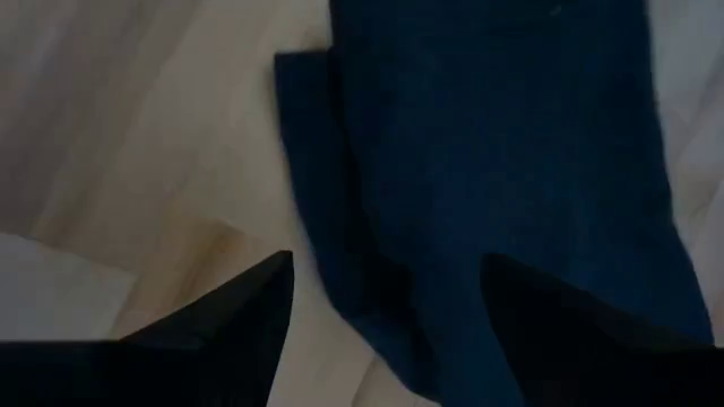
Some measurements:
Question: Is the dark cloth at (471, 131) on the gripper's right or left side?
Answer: right

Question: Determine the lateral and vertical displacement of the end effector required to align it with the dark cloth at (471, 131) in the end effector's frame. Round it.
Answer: 3 centimetres right and 3 centimetres up

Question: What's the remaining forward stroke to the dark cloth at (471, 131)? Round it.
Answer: ~6 centimetres

